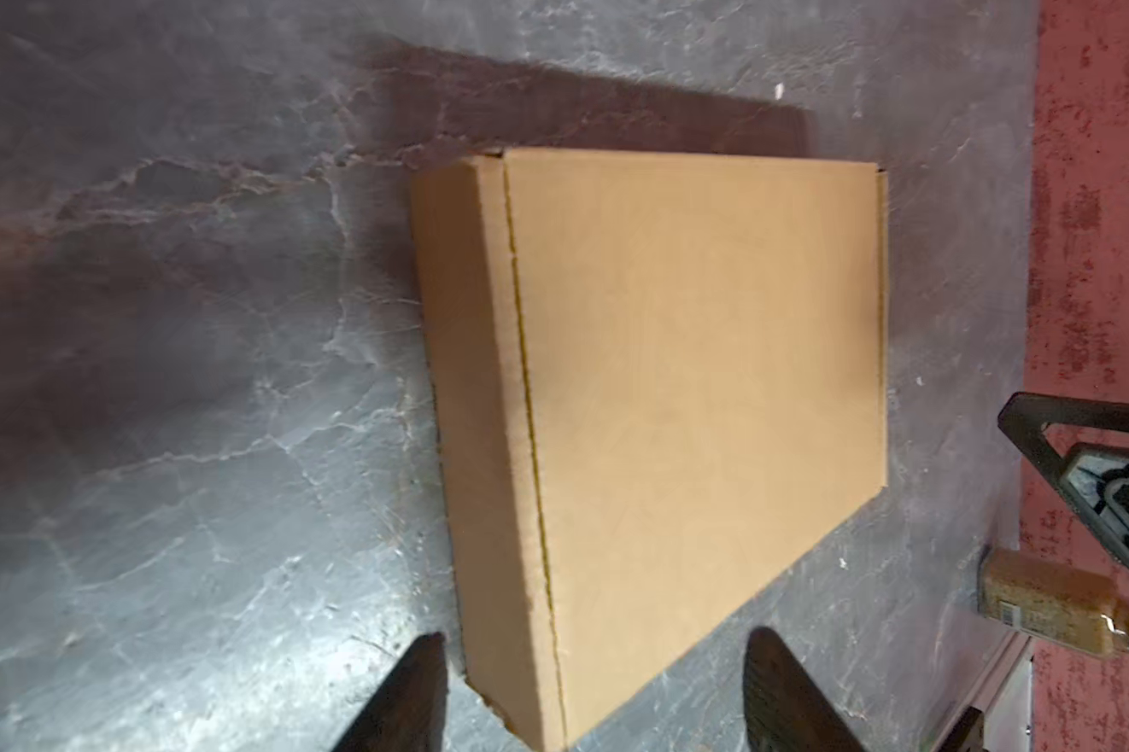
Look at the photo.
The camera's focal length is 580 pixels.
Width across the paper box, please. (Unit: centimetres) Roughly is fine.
14 centimeters
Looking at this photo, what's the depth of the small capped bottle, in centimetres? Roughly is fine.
46 centimeters
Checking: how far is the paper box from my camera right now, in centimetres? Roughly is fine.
17 centimeters
